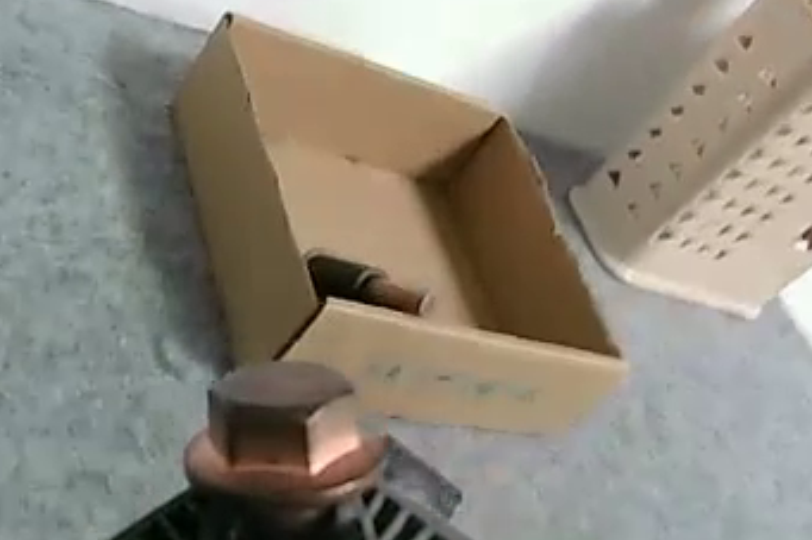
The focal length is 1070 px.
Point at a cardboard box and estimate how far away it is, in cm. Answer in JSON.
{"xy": [258, 155], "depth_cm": 38.7}
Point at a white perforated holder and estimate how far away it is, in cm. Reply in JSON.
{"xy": [756, 155], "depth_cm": 52.9}
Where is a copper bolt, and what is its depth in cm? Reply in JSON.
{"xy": [284, 450], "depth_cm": 11.7}
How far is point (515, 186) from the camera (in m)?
0.50
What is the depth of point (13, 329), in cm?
33.5
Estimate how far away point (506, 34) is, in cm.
57.2
